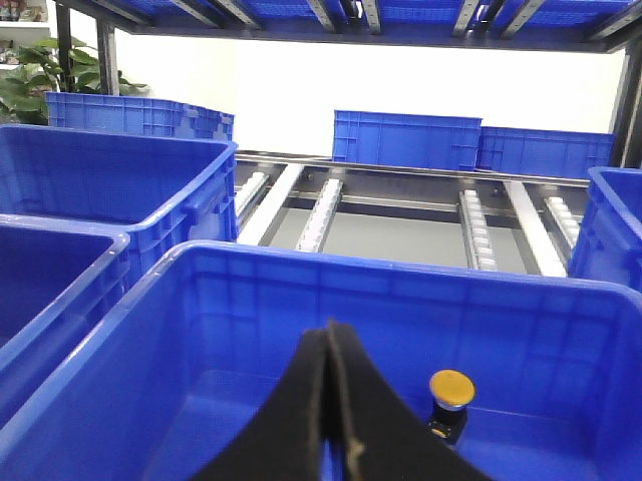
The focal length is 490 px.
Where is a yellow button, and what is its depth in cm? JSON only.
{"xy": [451, 386], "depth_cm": 42.9}
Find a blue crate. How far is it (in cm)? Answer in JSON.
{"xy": [136, 115], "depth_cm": 152.3}
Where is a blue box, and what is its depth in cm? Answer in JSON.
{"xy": [509, 150], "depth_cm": 157.2}
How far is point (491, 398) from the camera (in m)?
0.49
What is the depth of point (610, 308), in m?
0.42
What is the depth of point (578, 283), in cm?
42.9
